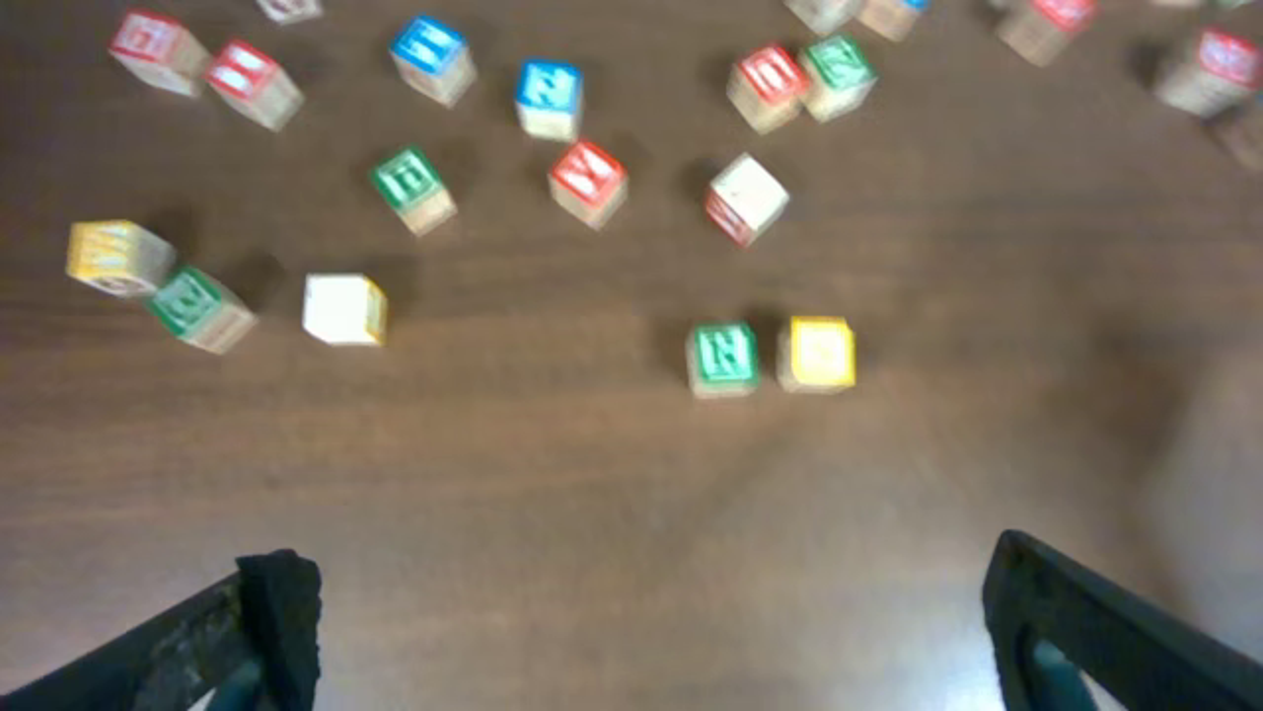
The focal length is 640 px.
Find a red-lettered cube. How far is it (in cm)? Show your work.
Position in the image: (247, 78)
Edges: (233, 107), (277, 64)
Size in pixels = √((277 − 233)² + (107 − 64)²) = 62 px
True size ≈ 3.5 cm
Distance from the camera = focal length × true size / size in pixels = 640 × 3.5 / 62 = 36.1 cm
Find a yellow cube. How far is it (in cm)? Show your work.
Position in the image: (817, 338)
Edges: (780, 354), (853, 354)
Size in pixels = 853 − 780 = 73 px
True size ≈ 3.8 cm
Distance from the camera = focal length × true size / size in pixels = 640 × 3.8 / 73 = 33.3 cm
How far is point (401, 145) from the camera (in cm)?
38.8
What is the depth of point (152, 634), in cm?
6.6
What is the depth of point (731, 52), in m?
0.41
